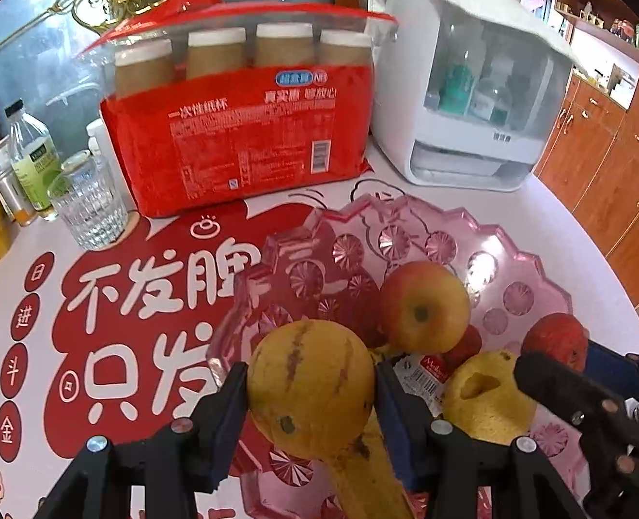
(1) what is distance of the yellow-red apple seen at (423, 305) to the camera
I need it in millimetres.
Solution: roughly 184 mm
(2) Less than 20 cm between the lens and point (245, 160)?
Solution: no
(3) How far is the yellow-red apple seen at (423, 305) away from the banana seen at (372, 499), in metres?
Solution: roughly 0.122 m
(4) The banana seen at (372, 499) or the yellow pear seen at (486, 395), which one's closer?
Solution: the banana
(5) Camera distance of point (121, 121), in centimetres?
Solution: roughly 21.0 cm
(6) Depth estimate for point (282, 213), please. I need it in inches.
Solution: roughly 12.8 in
